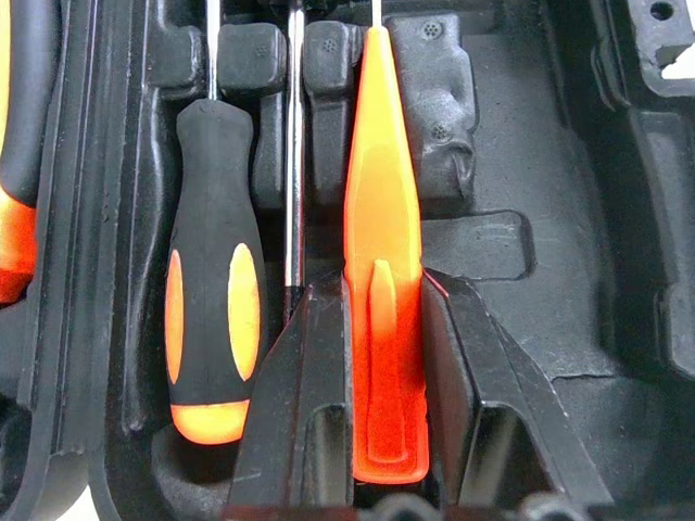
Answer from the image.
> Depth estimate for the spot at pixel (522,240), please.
about 11.1 centimeters
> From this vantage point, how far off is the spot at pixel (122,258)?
about 9.7 centimeters
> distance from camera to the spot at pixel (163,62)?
about 10.7 centimeters
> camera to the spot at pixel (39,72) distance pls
about 10.3 centimeters
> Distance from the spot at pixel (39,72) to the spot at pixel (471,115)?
about 10.6 centimeters
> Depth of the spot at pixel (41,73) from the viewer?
about 10.3 centimeters
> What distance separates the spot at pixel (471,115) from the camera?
about 10.1 centimeters
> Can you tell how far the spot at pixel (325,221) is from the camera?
about 11.2 centimeters
